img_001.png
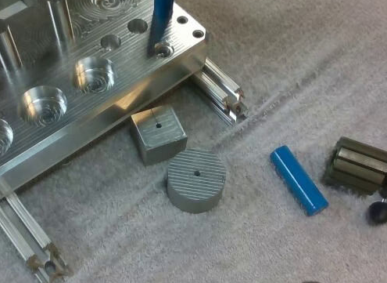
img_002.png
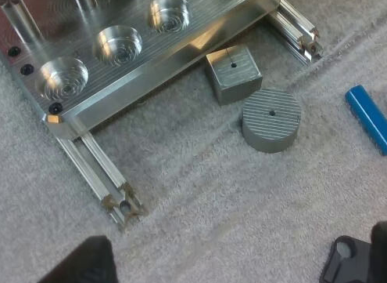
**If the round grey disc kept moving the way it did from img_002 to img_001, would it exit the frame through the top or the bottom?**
The bottom

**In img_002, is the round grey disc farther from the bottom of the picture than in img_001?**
Yes

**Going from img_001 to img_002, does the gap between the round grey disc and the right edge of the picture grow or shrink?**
Shrink

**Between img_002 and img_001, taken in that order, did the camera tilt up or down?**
Up

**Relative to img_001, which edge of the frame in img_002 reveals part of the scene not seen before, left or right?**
Left

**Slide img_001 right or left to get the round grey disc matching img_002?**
Right

